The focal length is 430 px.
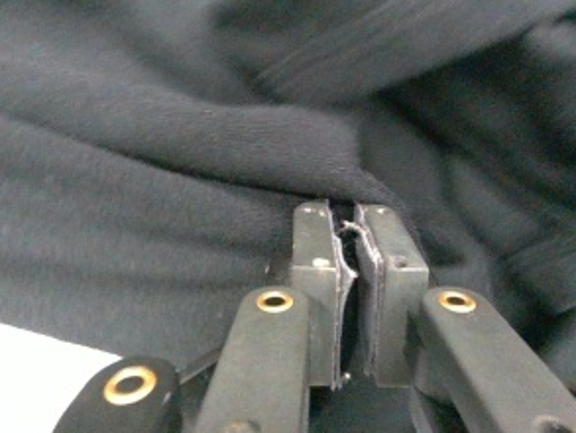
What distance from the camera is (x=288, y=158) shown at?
100mm

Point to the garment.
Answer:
(136, 172)

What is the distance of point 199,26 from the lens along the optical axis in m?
0.161

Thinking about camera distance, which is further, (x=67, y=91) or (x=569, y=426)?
(x=67, y=91)

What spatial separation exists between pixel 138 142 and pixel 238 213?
0.095 feet

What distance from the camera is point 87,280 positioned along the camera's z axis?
3.93 inches

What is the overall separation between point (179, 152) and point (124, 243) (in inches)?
0.97

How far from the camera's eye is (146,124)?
0.103m

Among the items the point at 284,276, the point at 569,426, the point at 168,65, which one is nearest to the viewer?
the point at 569,426

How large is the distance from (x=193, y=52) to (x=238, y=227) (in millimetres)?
91

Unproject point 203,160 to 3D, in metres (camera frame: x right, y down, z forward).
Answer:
(-0.020, -0.013, 0.101)

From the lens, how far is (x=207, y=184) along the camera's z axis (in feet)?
0.337

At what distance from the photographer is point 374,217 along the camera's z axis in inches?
3.63

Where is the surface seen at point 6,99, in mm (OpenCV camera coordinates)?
(-66, -27, 102)

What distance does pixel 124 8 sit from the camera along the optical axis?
12.5 cm

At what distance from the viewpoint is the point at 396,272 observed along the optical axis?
0.073m

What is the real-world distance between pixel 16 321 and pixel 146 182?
0.139ft
